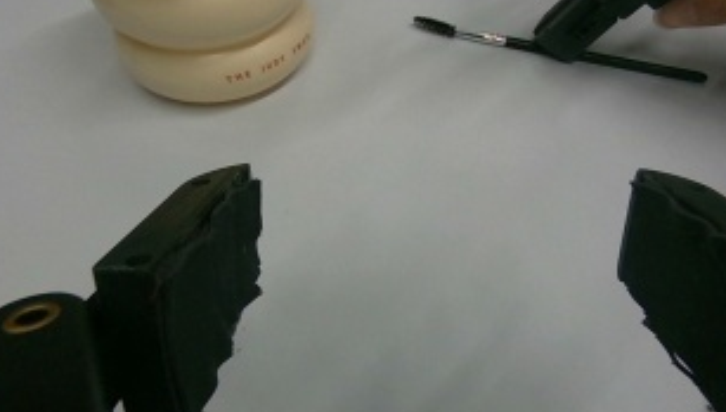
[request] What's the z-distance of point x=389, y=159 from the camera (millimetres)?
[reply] Close to 245 mm.
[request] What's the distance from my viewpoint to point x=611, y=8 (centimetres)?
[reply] Close to 24.5 cm.
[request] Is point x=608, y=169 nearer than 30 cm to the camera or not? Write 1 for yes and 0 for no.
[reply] 1
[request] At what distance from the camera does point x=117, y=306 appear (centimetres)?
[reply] Point x=117, y=306 sits about 6.9 cm away.
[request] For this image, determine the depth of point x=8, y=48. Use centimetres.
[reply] Roughly 29.8 cm.
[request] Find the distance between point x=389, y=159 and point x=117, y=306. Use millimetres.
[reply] I'd say 185 mm.
